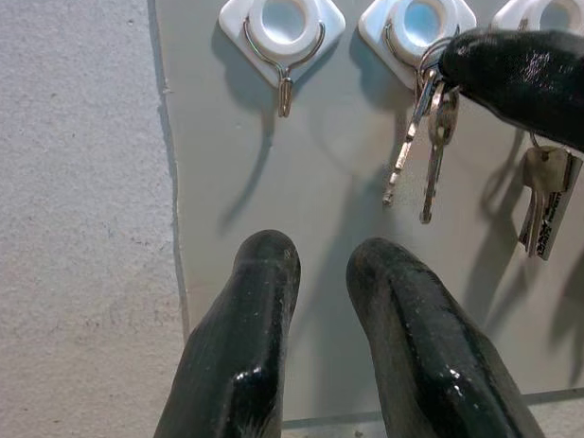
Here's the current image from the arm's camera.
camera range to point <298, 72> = 164 millimeters.
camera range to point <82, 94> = 163 millimeters.
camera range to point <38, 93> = 162 millimeters.
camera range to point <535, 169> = 177 millimeters.
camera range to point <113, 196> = 174 millimeters.
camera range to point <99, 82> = 163 millimeters.
